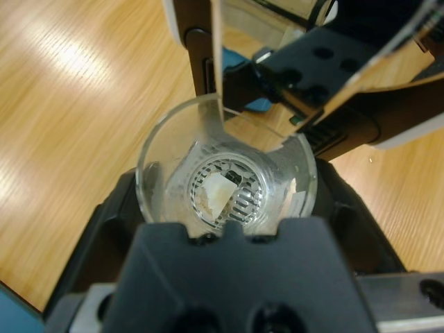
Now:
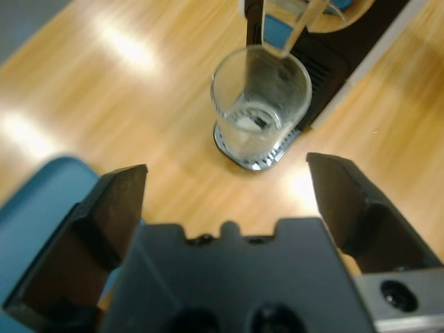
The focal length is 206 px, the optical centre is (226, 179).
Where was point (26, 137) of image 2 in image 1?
out of view
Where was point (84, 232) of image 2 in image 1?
on the gripper
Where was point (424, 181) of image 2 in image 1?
[433, 213]
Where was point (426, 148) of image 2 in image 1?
[429, 173]
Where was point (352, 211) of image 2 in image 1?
on the gripper
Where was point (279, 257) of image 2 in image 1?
on the gripper
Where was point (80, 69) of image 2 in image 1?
out of view
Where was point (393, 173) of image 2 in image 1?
[399, 211]
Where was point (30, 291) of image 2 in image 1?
on the gripper
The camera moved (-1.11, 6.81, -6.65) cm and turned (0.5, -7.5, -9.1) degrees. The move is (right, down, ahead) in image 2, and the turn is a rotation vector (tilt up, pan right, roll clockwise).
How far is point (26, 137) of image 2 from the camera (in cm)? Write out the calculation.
In image 1: out of view, so can't triangulate
Estimated depth ≈ 26.3 cm
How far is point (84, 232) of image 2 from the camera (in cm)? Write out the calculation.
In image 1: it moves with the camera, so can't triangulate
Estimated depth ≈ 7.2 cm
